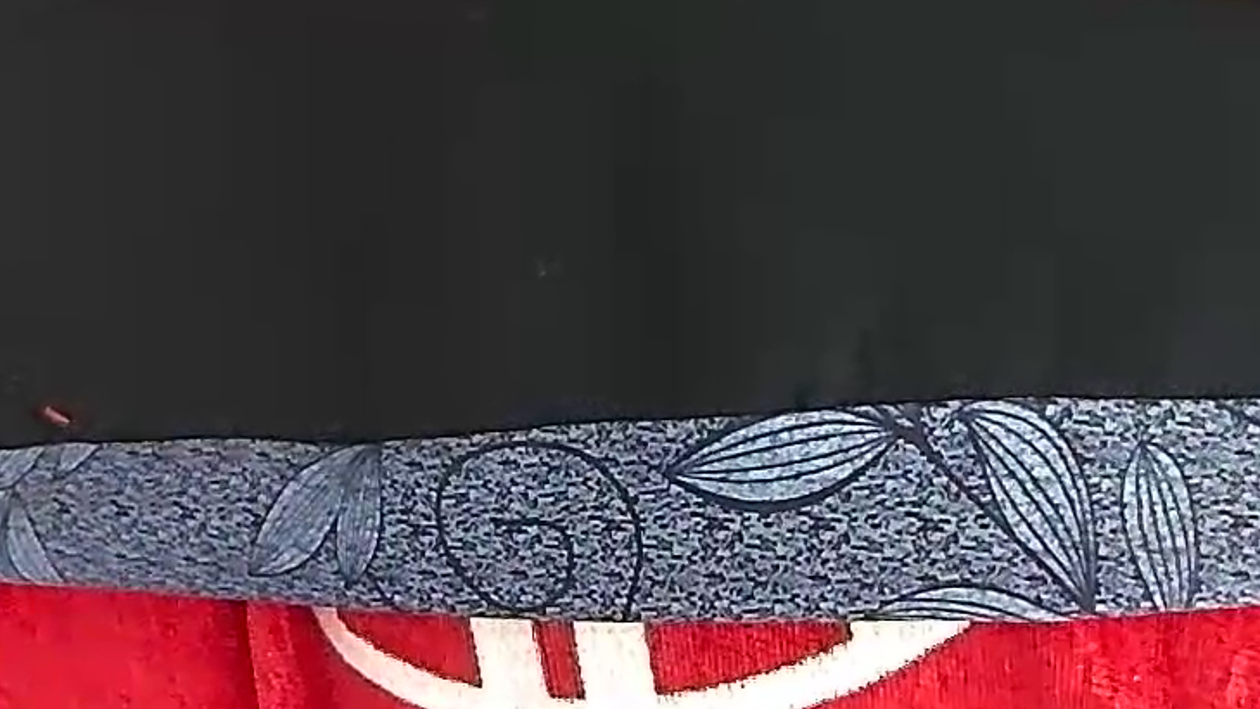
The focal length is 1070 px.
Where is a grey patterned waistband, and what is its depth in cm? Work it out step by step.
Location: (987, 510)
Edge pixels: (898, 408), (901, 617)
Apparent size = sqrt((901 - 898)^2 + (617 - 408)^2) = 209 px
Physical size: about 4.9 cm
Distance from the camera = focal length * physical size / apparent size = 1070 * 4.9 / 209 = 25.1 cm
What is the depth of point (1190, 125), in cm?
23.6
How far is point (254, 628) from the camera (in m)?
0.29
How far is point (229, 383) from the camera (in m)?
0.25
